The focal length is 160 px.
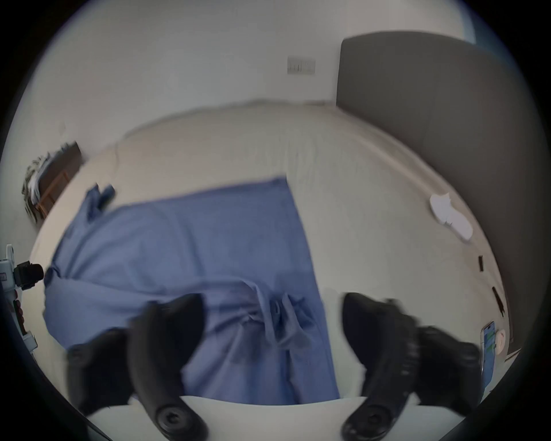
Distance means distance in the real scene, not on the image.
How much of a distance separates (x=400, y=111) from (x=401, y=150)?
0.171 m

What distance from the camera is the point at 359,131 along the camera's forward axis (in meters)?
0.518

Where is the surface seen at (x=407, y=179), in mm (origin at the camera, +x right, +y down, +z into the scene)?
(334, -106, 318)

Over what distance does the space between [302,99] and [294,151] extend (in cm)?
82.3

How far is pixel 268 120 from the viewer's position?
56.4 cm

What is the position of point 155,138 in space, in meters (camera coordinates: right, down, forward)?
(-0.558, -0.382, 0.558)

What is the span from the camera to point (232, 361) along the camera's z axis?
0.401 ft

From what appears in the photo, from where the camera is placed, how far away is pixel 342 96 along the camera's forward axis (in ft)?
2.512

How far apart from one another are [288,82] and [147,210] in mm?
1062

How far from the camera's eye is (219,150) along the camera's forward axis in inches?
15.68

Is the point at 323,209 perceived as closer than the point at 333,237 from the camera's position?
No

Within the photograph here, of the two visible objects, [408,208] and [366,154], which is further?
[366,154]

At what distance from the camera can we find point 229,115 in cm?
65.7

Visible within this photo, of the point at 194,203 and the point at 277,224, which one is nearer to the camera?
the point at 277,224

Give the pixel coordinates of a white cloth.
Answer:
[450, 216]

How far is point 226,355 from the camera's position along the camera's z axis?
0.416 ft

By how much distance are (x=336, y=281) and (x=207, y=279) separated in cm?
15.8

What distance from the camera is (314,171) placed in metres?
0.322
